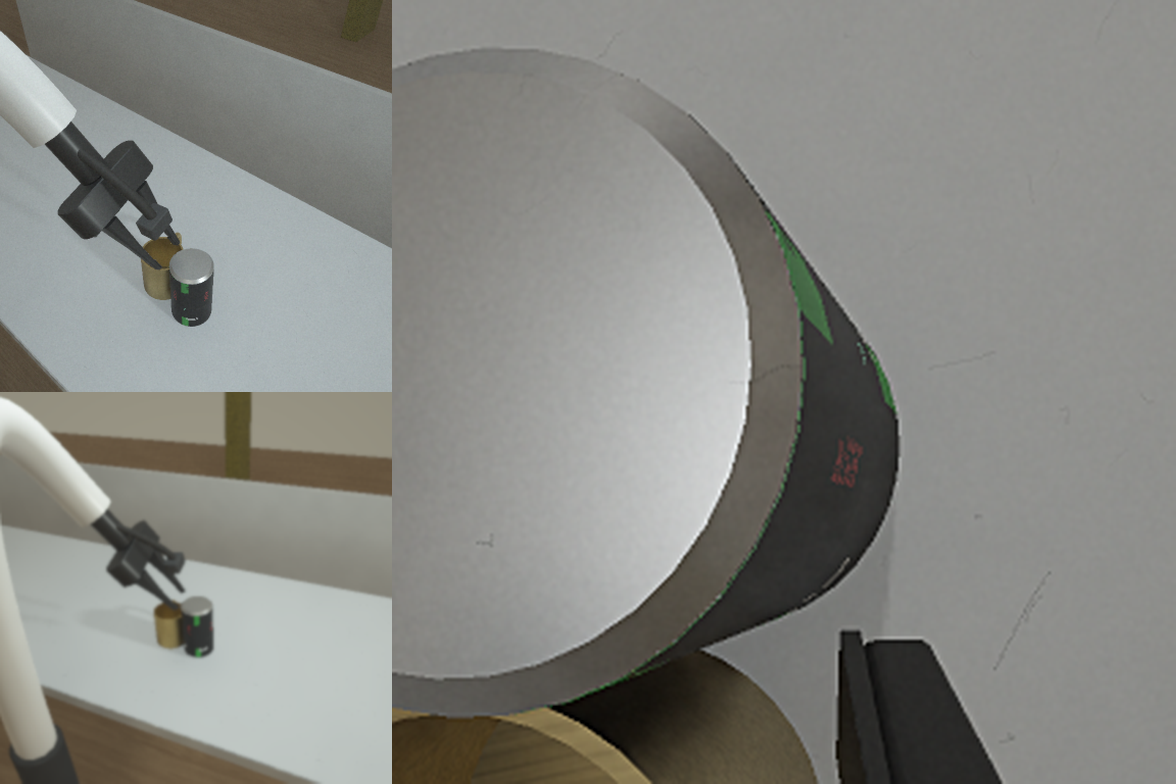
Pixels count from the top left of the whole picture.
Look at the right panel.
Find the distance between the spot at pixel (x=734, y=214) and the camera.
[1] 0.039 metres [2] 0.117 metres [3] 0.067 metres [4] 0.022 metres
2

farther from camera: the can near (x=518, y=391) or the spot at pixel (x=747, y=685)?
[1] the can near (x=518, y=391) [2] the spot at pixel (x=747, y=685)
2

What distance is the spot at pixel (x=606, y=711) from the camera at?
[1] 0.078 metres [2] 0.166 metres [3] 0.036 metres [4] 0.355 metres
2

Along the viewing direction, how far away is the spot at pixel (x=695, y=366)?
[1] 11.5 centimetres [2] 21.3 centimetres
1

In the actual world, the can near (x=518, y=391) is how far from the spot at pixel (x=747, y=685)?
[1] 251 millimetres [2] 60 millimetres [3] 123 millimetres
3

